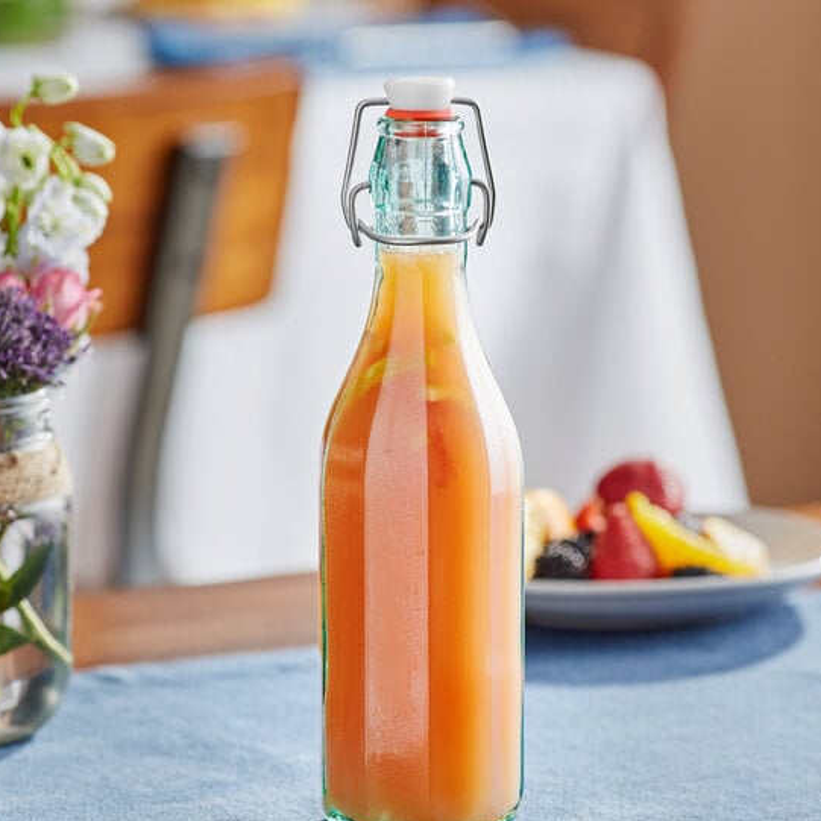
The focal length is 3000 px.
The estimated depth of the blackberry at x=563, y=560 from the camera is 1.32 meters.
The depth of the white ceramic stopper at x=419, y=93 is 1.02 meters.
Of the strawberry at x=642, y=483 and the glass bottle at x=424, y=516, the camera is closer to the glass bottle.
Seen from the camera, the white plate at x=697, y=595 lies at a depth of 1.28 meters.
